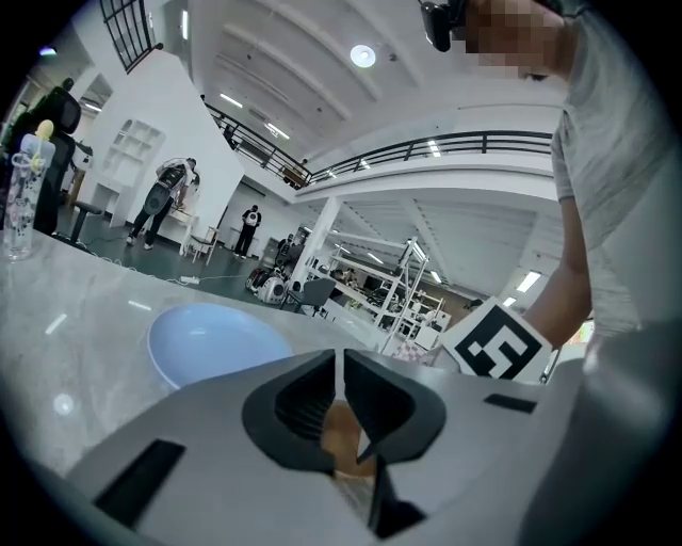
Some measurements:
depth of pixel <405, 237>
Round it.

413 centimeters.

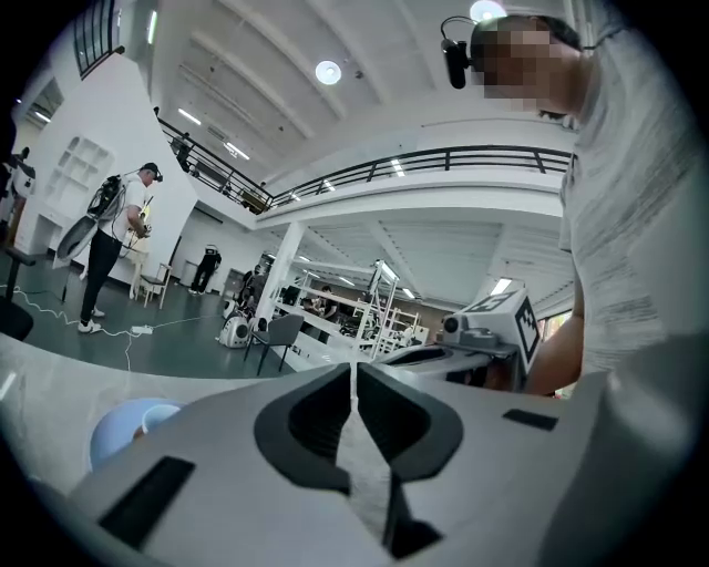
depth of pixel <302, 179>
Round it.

533 centimeters.

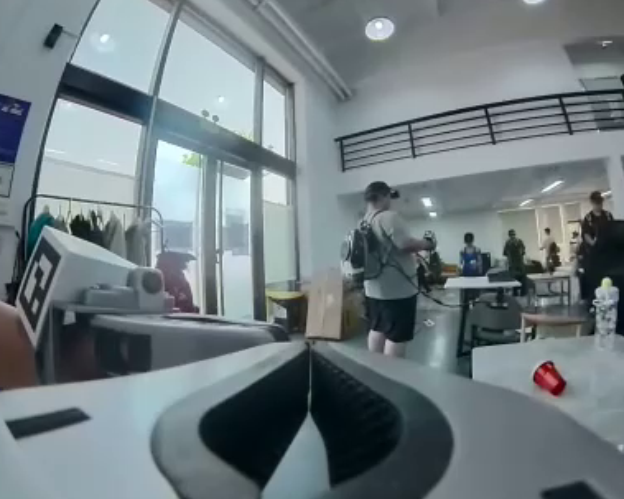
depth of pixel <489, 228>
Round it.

588 centimeters.

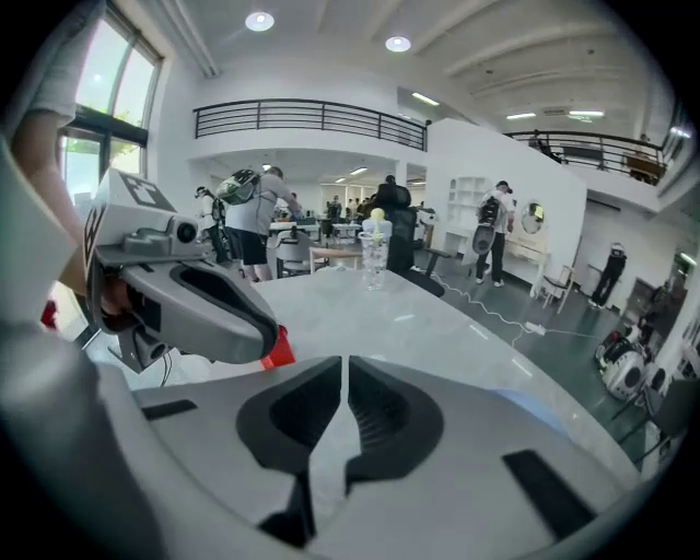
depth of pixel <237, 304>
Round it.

11 centimeters.

